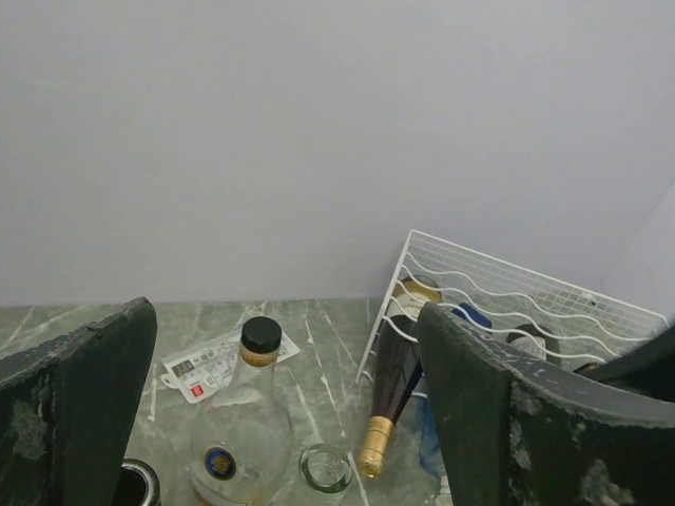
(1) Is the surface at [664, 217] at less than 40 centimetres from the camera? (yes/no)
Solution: no
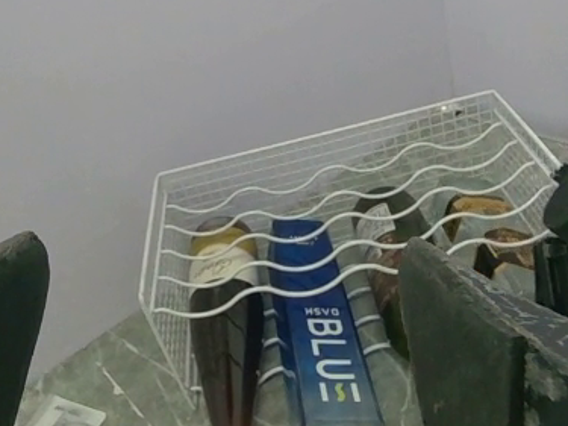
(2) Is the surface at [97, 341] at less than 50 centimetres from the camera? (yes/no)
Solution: no
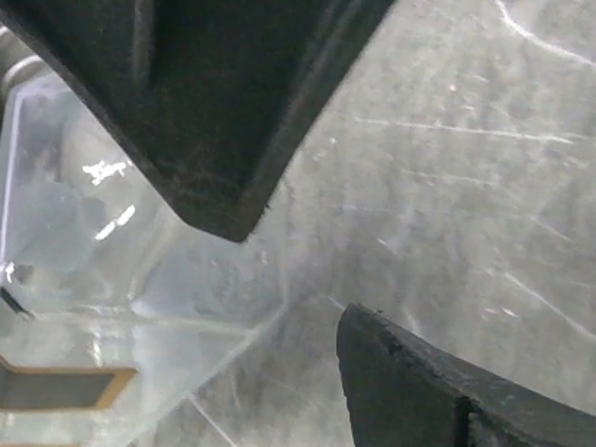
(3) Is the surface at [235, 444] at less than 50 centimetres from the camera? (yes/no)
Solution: yes
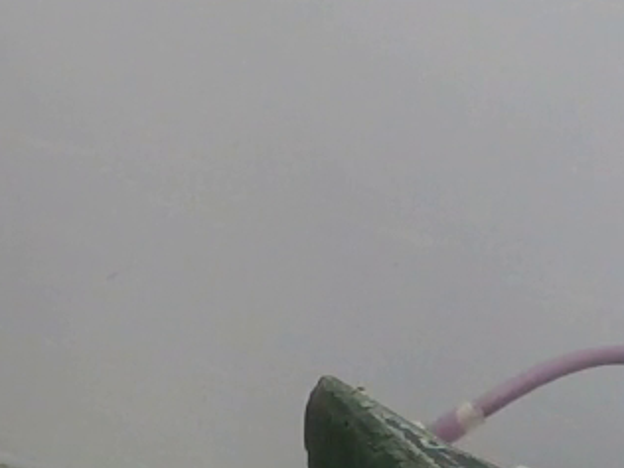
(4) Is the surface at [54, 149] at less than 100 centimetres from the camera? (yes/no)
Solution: yes
